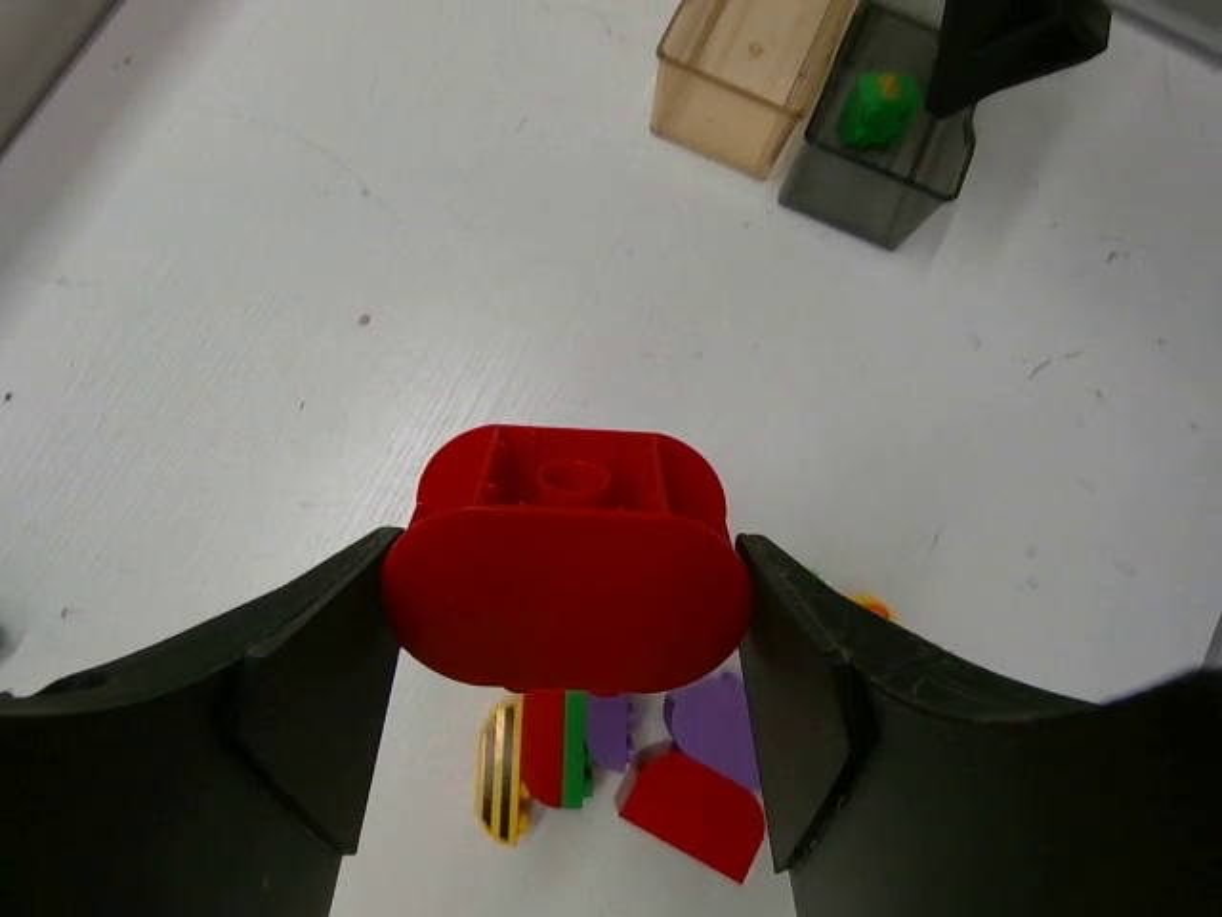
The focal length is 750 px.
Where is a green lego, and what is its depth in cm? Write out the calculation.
Position in the image: (884, 100)
Edges: (880, 73), (880, 146)
Apparent span = 146 - 73 = 73 px
Actual span ~ 3.8 cm
Distance from the camera = focal length * actual span / apparent span = 750 * 3.8 / 73 = 39.0 cm
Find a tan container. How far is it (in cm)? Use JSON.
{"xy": [745, 65], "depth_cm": 43.7}
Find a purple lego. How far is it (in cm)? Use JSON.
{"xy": [707, 715], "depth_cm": 34.6}
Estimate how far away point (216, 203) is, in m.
0.41
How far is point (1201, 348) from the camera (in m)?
0.42
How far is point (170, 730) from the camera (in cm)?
6.8
